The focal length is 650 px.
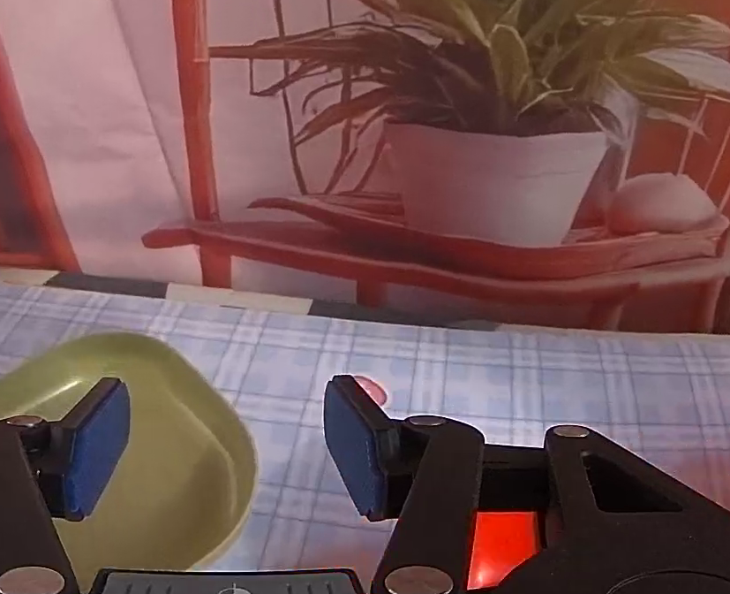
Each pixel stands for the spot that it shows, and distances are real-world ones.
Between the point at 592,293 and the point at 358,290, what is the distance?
176 mm

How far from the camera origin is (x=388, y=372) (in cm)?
34.6

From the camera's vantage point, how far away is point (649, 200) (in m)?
0.418

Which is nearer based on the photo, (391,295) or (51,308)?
(51,308)

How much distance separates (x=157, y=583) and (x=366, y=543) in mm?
233

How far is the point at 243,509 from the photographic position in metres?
0.258

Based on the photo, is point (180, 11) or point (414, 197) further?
point (414, 197)

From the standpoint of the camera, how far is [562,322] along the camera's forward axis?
1.602 feet

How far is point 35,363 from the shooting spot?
1.000 ft

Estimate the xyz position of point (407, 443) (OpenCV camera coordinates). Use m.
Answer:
(0.007, 0.022, 0.099)

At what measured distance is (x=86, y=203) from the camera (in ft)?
1.511

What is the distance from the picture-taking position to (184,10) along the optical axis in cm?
35.1

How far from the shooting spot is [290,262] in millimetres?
485

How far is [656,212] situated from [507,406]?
0.196 metres

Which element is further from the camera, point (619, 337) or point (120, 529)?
point (619, 337)

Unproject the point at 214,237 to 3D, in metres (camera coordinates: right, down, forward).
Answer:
(-0.112, -0.044, 0.482)

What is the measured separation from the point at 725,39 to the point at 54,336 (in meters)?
0.441

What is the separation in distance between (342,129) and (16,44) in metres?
0.224

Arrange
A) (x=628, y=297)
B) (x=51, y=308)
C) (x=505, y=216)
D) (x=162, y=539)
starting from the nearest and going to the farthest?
(x=162, y=539), (x=51, y=308), (x=505, y=216), (x=628, y=297)

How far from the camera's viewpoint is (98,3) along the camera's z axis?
1.145 feet

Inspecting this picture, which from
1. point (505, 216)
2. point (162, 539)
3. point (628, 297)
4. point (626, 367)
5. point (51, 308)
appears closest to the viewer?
point (162, 539)

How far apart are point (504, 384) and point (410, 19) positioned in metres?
0.202

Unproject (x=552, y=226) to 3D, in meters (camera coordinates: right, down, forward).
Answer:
(0.127, -0.044, 0.432)
